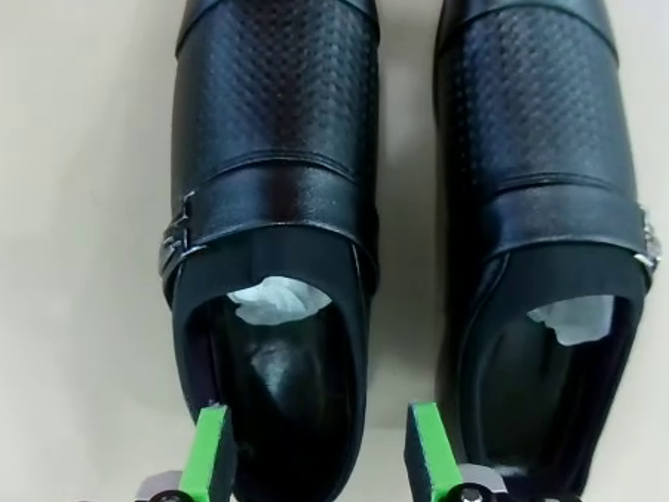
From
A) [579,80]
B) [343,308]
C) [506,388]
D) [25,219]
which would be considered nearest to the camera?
[343,308]

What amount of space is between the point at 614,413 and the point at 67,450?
33.4 centimetres

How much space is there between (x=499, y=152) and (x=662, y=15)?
15.0 centimetres

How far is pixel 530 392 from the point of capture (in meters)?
0.23

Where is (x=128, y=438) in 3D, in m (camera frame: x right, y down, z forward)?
(-0.120, 0.109, 0.284)

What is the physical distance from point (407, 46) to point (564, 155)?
0.314 ft

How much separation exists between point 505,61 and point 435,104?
4.9 cm

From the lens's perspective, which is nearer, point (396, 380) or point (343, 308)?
point (343, 308)

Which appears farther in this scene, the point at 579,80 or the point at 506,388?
the point at 506,388

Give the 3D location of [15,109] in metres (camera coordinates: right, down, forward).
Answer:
(-0.164, -0.076, 0.238)

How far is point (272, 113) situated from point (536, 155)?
92mm

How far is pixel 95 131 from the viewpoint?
0.794 feet

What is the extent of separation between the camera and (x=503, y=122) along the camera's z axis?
0.19m

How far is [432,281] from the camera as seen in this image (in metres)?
0.26

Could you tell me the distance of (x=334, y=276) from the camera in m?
0.16

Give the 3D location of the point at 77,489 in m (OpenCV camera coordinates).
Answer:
(-0.165, 0.152, 0.294)

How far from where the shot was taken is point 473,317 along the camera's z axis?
180mm

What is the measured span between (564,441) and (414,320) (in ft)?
0.31

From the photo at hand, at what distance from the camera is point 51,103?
0.24 meters

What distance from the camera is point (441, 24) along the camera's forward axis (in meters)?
0.22

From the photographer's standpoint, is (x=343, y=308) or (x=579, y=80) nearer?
(x=343, y=308)

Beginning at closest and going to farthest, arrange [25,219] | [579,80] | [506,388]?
[579,80]
[506,388]
[25,219]

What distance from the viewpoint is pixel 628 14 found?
8.95 inches
